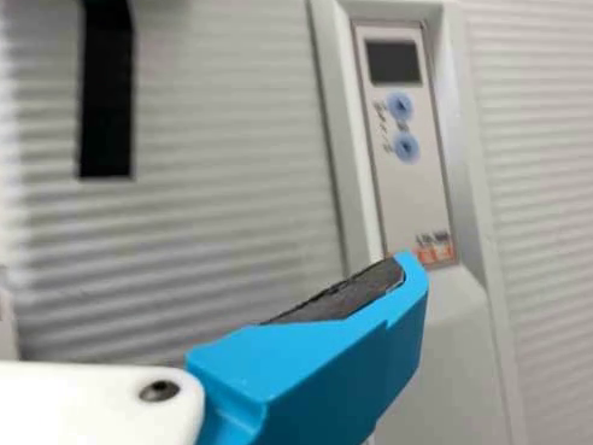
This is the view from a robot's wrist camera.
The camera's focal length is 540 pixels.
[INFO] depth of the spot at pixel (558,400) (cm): 23.1
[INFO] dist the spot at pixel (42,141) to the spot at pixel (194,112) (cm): 4.8
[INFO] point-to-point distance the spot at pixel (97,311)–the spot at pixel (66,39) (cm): 8.7
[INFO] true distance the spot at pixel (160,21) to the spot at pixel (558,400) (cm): 22.0
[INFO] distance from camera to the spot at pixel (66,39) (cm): 17.7
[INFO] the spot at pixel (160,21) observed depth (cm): 18.7
